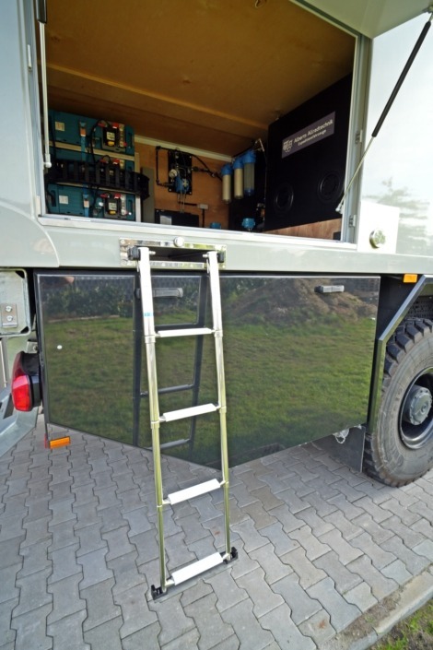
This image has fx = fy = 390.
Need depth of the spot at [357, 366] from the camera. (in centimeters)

Maybe 190.2 centimeters.

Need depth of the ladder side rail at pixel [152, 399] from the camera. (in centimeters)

Maybe 137.4 centimeters.

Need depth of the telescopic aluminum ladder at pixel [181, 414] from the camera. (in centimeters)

Maybe 145.3 centimeters.

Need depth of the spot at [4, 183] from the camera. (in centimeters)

Maybe 113.4 centimeters.

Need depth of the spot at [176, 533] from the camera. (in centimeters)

Maybe 199.9 centimeters.

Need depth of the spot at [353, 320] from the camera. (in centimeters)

Maybe 181.4 centimeters.

